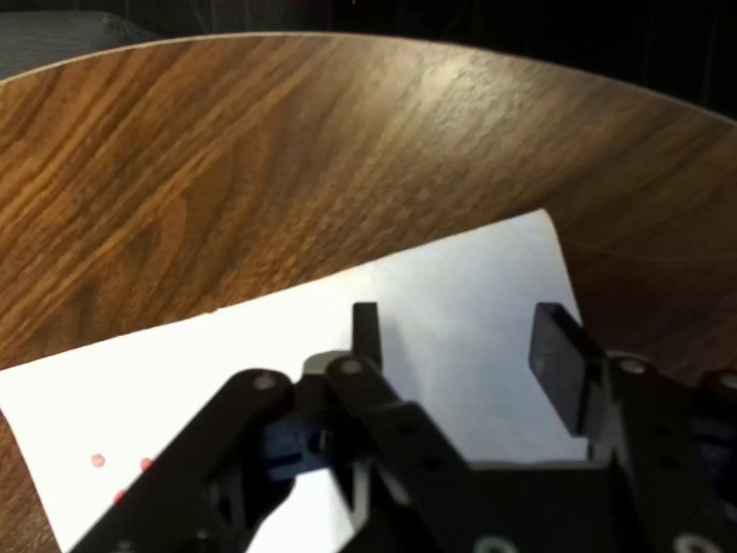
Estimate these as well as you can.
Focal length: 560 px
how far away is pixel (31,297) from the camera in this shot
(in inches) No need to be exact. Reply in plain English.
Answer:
The camera is separated from pixel (31,297) by 9 inches.
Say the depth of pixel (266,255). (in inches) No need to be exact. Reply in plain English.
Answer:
The distance from the camera to pixel (266,255) is 8 inches.
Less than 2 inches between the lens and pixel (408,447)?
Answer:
Nope
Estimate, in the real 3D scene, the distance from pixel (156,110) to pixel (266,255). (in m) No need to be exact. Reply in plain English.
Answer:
The distance of pixel (156,110) from pixel (266,255) is about 0.06 meters.
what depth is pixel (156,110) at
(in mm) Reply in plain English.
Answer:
From the lens, pixel (156,110) is about 195 millimeters away.
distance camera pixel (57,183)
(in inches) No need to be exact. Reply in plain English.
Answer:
From the viewpoint of this photo, pixel (57,183) is 8 inches away.
